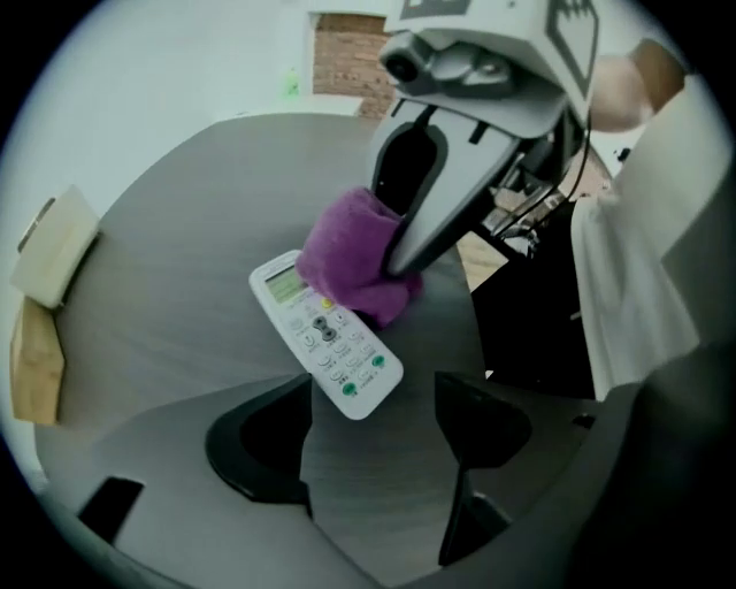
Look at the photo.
Which is further into the scene, point (x=331, y=275) or point (x=251, y=290)?
point (x=251, y=290)
Determine whether point (x=321, y=171) is positioned at a distance of less than 50 cm from the camera.
yes
Is the camera closer to point (x=401, y=287) than to point (x=427, y=216)?
no
Camera distance of point (x=380, y=443)? [centimeters]
10.2 cm
What depth does the camera see point (x=382, y=247) at? [centimeters]
11.0 cm
Estimate the true distance between point (x=382, y=247) and point (x=251, y=290). [centimeters]
12.1 cm
